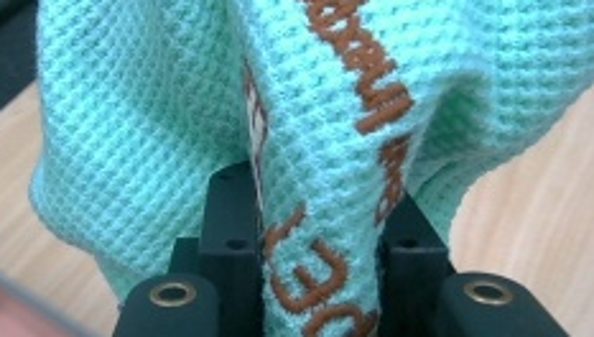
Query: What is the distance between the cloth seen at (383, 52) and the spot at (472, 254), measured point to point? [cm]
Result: 26.3 cm
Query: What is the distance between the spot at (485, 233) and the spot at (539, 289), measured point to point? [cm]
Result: 4.2 cm
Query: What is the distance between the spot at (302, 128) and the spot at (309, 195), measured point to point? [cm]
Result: 0.9 cm
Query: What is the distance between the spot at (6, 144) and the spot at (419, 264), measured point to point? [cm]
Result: 42.3 cm
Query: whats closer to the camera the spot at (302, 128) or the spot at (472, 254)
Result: The spot at (302, 128)
